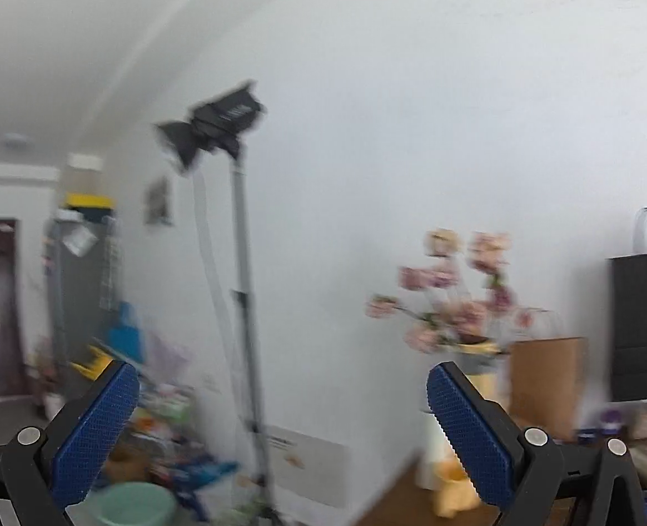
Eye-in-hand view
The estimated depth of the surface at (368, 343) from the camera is 106.0 centimetres.
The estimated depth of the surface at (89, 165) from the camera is 267.3 centimetres.
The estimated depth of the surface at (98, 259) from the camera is 216.5 centimetres.
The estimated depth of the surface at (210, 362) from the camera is 156.4 centimetres.
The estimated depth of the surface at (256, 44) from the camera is 137.1 centimetres.
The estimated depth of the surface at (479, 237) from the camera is 59.4 centimetres.
